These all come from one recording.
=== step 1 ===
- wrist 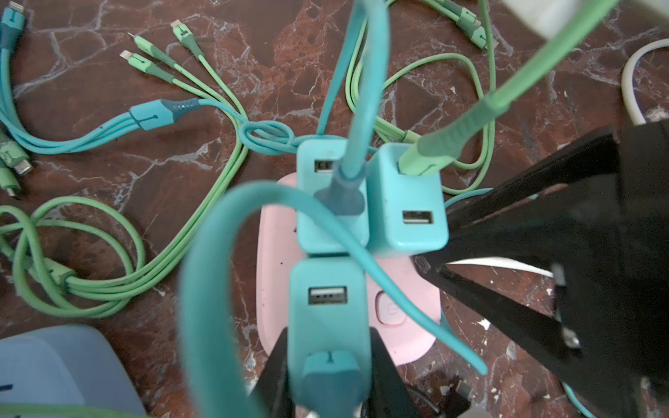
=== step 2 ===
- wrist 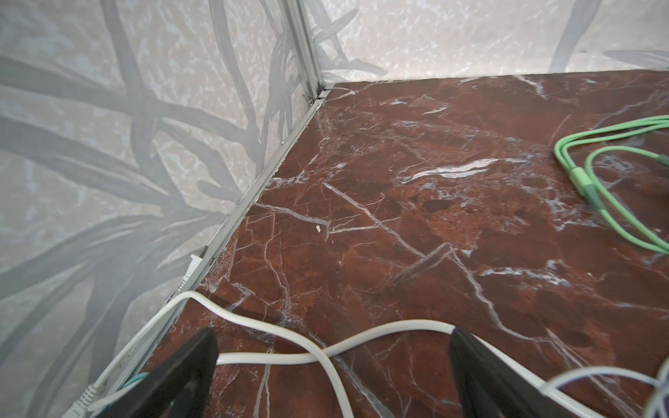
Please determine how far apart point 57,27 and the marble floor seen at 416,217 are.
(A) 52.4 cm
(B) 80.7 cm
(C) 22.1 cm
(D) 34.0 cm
D
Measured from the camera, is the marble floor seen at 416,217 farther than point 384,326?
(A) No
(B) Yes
B
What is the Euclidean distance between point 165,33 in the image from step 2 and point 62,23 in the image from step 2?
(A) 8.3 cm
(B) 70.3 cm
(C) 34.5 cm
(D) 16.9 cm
A
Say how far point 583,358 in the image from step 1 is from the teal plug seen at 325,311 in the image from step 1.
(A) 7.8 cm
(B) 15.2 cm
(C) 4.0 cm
A
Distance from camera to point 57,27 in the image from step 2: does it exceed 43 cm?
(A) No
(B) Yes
A
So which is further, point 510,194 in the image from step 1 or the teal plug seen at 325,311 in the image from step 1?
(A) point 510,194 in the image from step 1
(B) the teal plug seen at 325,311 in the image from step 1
A
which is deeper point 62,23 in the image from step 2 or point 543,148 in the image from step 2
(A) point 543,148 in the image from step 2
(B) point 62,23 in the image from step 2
A
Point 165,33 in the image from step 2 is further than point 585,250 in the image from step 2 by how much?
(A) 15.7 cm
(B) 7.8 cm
B
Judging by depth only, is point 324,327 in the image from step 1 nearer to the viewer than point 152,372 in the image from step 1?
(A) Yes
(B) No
A
